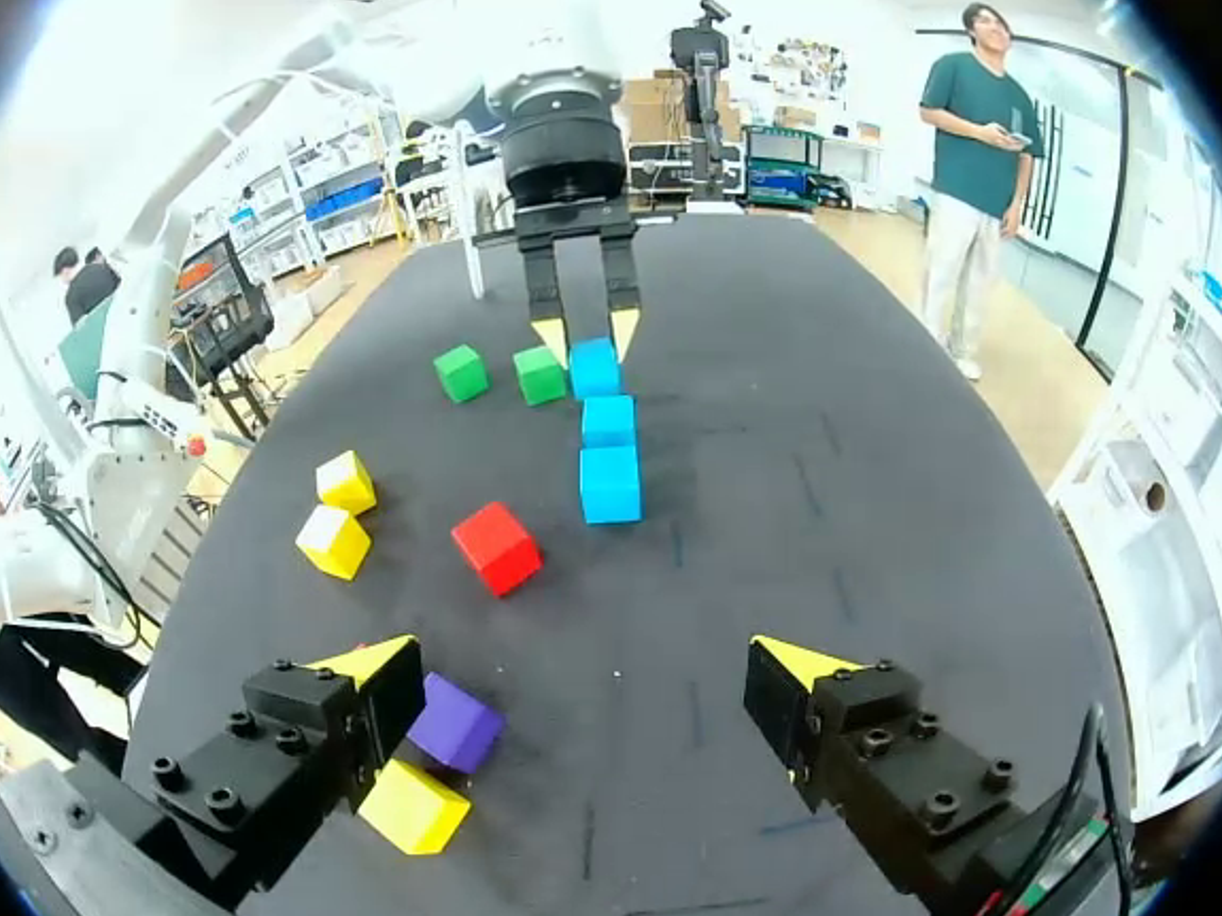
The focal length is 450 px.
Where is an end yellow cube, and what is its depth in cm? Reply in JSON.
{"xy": [343, 479], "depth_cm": 25.1}
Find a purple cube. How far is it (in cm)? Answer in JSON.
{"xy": [455, 730], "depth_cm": 15.0}
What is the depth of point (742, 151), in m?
2.747
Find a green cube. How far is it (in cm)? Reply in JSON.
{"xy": [462, 368], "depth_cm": 32.1}
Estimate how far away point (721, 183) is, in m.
2.000
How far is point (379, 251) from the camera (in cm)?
337.5
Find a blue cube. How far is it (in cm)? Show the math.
Pixel: (613, 496)
Opposite edges: (607, 449), (613, 521)
Span in pixels = √((613 - 607)² + (521 - 449)²) = 72 px
Real span ≈ 3.8 cm
Depth = focal length · real span / span in pixels = 450 · 3.8 / 72 = 23.8 cm
